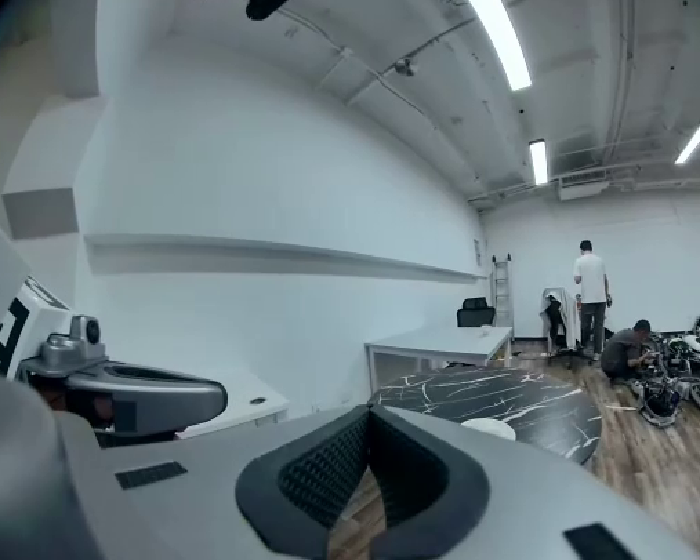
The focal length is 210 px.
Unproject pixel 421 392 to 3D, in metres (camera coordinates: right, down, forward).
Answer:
(0.278, 0.444, 0.719)

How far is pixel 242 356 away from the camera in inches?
43.33

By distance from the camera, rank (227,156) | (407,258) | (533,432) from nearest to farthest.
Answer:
(533,432)
(227,156)
(407,258)

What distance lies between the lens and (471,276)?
3426 millimetres

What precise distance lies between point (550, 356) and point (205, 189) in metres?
4.26

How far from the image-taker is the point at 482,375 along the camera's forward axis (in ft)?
2.50

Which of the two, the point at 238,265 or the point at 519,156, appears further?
the point at 519,156

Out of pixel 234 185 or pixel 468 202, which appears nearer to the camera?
pixel 234 185

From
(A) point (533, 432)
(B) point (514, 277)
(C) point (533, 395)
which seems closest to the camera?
(A) point (533, 432)

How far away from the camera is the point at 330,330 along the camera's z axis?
59.57 inches

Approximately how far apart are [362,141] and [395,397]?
2.15 m

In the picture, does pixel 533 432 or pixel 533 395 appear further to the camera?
pixel 533 395

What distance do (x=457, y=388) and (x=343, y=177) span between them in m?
1.63

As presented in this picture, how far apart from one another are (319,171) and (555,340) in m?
3.44

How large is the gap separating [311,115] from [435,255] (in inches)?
78.03

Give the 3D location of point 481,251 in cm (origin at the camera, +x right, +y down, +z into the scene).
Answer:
(272.2, -64.0, 385.5)

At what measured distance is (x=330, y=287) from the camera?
157.3 cm

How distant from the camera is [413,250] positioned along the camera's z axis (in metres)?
2.11

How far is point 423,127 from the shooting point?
2.14m

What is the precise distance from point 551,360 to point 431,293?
2.15 metres

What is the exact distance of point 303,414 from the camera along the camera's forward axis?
4.079 ft

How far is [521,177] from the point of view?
2.99m

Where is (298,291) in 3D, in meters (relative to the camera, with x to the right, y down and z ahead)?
(-0.347, 0.077, 1.403)
